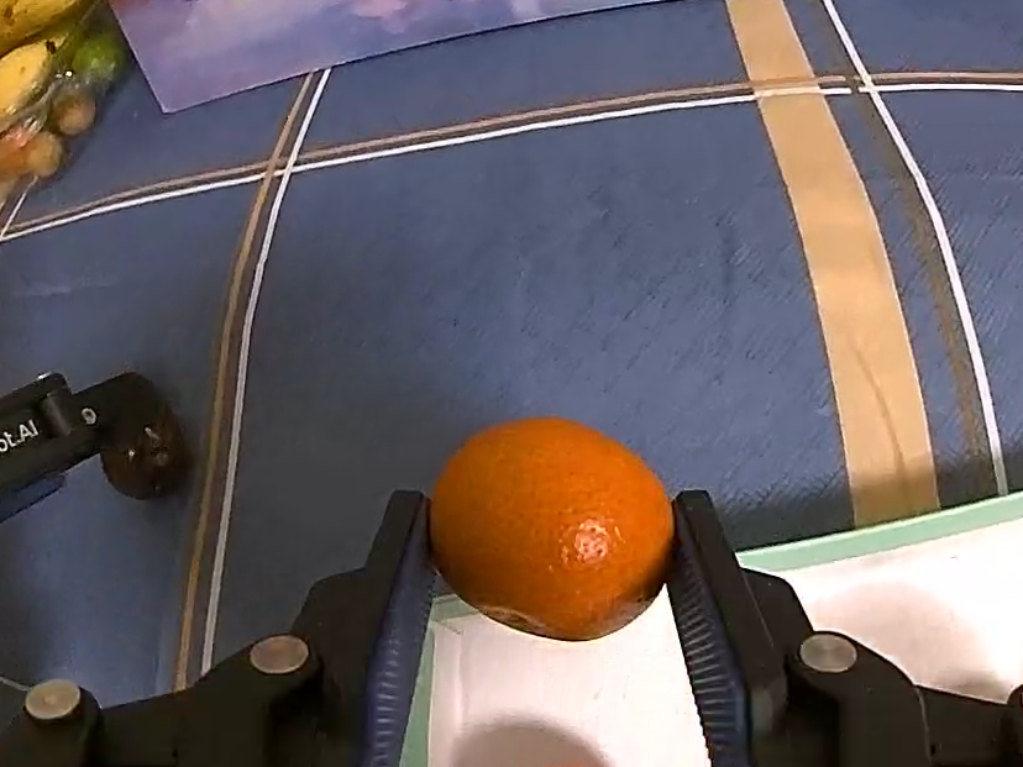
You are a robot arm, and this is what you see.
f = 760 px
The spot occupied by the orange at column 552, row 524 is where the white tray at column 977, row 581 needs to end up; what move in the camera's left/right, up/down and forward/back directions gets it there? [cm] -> left by 11.0, up by 4.0, back by 6.4
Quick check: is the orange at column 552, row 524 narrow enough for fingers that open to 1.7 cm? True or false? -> false
